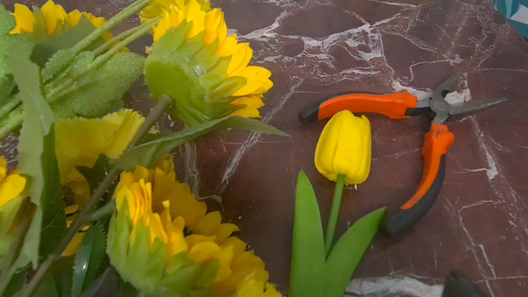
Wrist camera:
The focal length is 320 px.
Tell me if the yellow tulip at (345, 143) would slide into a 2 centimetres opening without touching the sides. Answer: no
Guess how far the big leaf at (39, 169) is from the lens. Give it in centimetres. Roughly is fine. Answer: About 14 centimetres from the camera.
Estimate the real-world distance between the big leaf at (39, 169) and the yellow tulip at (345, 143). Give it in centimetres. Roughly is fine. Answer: The distance is about 16 centimetres.
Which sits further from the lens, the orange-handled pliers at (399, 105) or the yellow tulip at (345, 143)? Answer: I think the orange-handled pliers.
